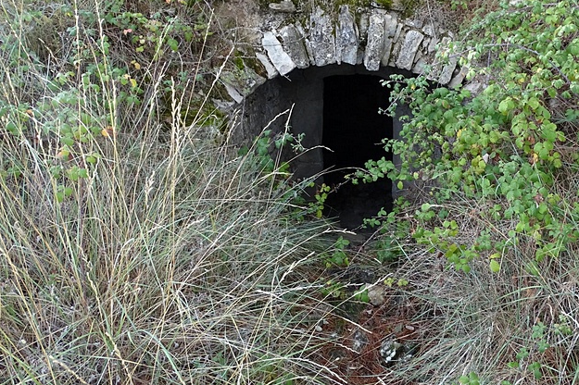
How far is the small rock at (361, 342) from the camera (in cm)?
348.2
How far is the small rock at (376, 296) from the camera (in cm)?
383.2
